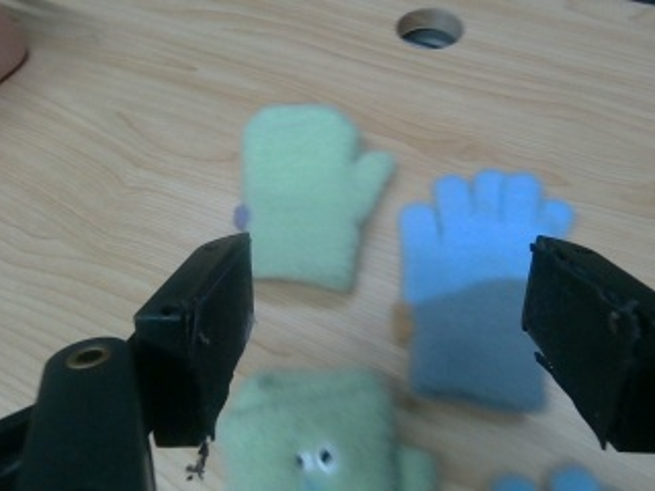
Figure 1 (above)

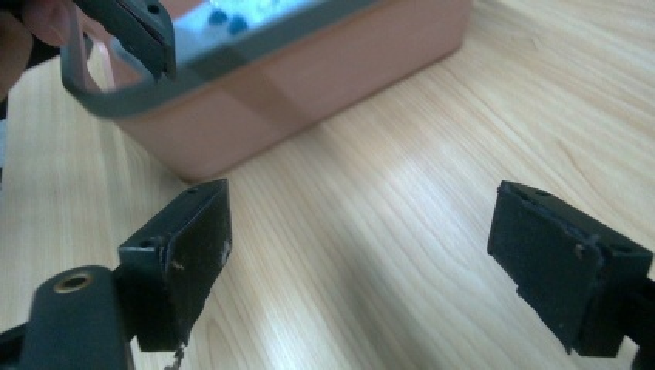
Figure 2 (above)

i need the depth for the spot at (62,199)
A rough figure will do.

Around 25 cm.

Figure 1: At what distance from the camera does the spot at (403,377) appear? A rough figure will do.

Maybe 20 cm.

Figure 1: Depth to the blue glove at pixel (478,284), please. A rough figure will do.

21 cm, roughly.

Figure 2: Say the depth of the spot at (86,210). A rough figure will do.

Its depth is about 24 cm.

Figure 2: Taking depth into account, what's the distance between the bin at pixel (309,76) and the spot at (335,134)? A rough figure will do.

Straight line: 5 cm.

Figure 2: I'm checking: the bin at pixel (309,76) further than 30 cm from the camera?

No.

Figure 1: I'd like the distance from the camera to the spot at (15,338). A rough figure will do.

I'd say 23 cm.

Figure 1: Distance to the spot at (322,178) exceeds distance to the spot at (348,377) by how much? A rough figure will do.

Roughly 5 cm farther from the camera.

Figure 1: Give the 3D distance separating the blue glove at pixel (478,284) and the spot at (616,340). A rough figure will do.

Estimated: 14 cm.

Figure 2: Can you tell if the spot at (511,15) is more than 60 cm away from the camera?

No.

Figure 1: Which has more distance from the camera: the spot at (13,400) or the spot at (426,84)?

The spot at (426,84) is the farther one.

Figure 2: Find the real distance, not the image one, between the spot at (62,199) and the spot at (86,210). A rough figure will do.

Just about 3 cm.

